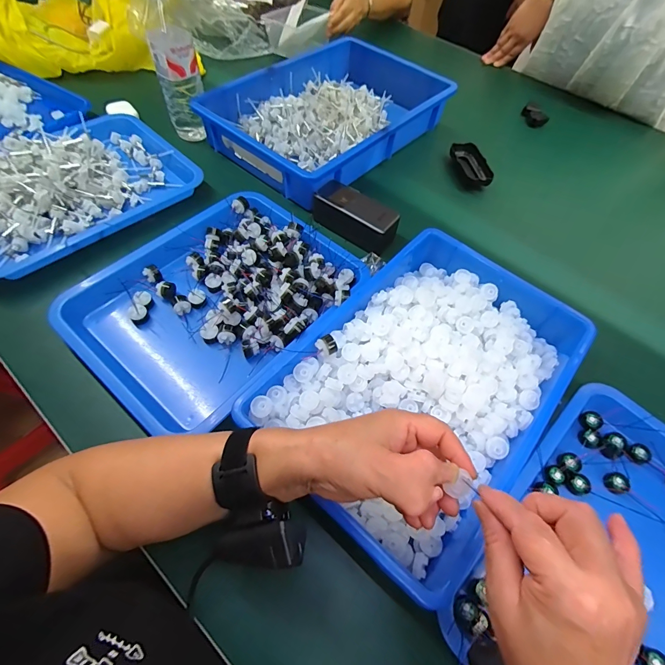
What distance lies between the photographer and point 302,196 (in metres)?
0.58

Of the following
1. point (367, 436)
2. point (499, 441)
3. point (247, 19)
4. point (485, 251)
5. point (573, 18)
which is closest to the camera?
point (367, 436)

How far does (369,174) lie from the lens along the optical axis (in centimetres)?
65.8

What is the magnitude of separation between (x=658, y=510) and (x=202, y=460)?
0.46 metres

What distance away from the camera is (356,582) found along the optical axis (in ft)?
1.14

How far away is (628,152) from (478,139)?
1.077ft

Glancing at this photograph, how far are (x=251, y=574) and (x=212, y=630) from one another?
0.05 m

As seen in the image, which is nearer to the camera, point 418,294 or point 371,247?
point 418,294

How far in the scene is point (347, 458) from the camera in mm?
248

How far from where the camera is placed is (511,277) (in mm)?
477

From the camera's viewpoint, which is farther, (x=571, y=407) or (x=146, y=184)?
(x=146, y=184)

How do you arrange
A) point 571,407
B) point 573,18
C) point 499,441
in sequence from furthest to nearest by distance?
point 573,18
point 571,407
point 499,441

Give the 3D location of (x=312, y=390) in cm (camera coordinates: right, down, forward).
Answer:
(-2.1, 6.1, 38.3)

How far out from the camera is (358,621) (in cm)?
33.4

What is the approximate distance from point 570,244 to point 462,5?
3.688 feet

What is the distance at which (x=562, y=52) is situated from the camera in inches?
32.93

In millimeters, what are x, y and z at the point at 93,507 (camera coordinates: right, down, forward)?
(-179, 131, 271)

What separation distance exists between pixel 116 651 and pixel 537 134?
1008mm

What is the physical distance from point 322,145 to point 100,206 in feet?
1.26

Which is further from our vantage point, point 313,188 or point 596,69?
point 596,69

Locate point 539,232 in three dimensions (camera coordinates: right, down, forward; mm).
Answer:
(363, -175, 638)

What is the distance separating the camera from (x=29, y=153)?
53.9 centimetres

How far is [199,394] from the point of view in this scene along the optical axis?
0.42 metres
